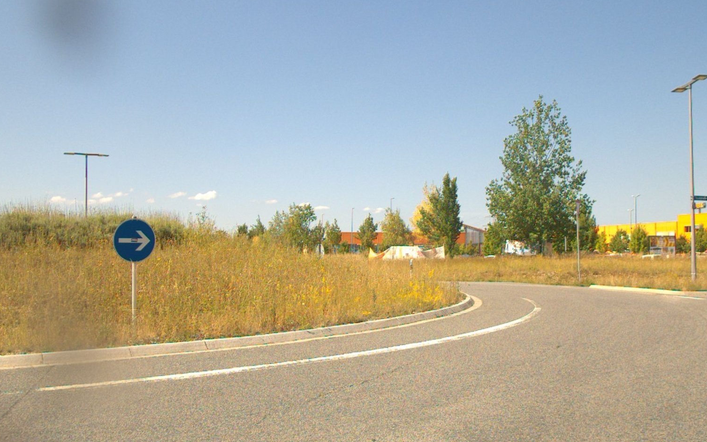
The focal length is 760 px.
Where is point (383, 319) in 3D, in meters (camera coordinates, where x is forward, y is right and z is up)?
(12.39, 0.49, -1.54)

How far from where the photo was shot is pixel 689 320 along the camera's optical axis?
1367cm

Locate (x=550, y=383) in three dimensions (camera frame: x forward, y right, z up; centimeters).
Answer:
(760, 197, -155)

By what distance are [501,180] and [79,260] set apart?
3991 cm

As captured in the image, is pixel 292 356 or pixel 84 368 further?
pixel 292 356

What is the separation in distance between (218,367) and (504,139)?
44377 mm

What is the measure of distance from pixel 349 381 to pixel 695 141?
75.2 ft

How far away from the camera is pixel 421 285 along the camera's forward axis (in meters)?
17.2

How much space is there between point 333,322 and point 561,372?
456cm

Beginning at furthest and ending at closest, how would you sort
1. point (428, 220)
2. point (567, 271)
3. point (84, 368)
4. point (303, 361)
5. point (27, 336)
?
1. point (428, 220)
2. point (567, 271)
3. point (27, 336)
4. point (303, 361)
5. point (84, 368)

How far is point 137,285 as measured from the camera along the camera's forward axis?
12.9m

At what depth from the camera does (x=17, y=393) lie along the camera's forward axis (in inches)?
281

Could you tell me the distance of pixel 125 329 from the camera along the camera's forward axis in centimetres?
1022

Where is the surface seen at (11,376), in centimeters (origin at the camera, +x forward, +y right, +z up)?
(782, -354, -154)

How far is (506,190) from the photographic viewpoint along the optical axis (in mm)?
51983

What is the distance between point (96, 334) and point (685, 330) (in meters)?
8.90

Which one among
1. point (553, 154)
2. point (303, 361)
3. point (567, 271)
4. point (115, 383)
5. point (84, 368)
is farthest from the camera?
point (553, 154)

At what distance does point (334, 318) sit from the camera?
12164 mm

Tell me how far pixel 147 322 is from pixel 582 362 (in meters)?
5.69

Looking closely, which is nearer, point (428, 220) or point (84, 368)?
point (84, 368)

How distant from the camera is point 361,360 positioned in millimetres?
8938

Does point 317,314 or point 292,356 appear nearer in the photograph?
point 292,356

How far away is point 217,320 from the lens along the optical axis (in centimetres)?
1064
